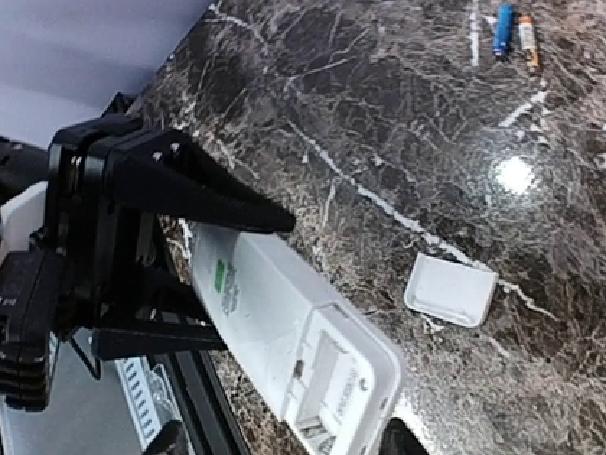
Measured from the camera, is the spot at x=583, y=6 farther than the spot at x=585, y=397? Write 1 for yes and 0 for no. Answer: 1
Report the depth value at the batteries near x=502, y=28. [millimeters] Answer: 315 mm
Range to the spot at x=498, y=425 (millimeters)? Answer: 262 mm
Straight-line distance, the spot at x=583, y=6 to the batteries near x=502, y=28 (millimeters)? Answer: 63 mm
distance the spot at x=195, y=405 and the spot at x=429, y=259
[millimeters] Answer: 243 mm
